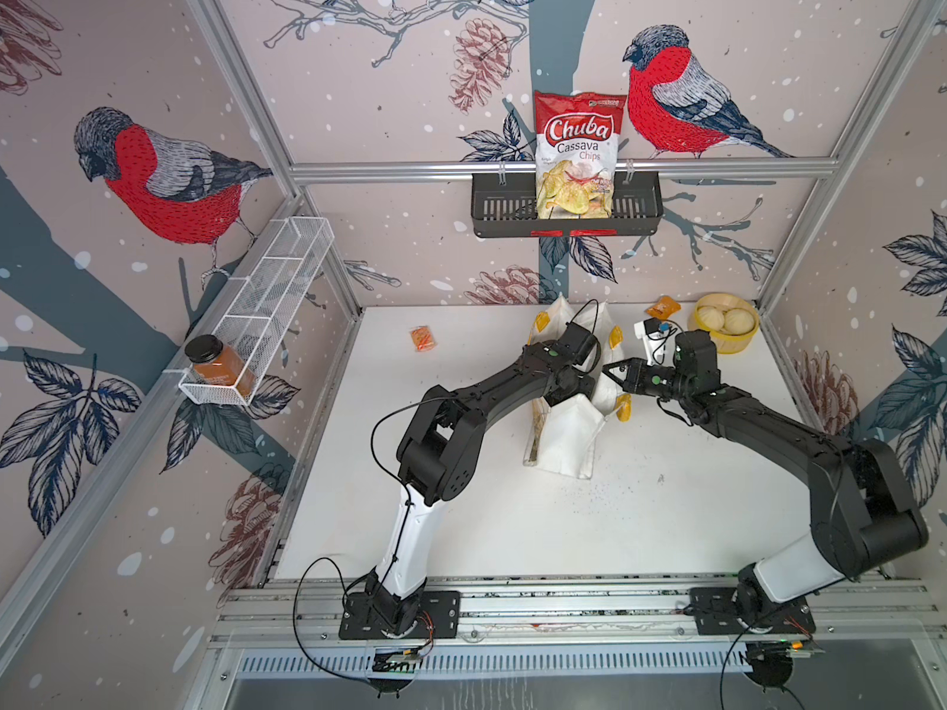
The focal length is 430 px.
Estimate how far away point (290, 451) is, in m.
0.97
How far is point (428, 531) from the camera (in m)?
0.60
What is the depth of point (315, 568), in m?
0.80
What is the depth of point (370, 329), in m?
1.20
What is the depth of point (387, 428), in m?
0.54
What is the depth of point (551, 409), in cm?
75.7
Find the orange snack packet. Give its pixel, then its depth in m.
(422, 339), 1.137 m
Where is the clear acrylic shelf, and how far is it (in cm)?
(287, 252), 91.0 cm
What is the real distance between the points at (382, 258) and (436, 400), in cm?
72.6
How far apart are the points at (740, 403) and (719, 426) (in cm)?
4.6
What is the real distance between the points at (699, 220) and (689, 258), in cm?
11.6
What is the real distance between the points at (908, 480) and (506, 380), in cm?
78.2
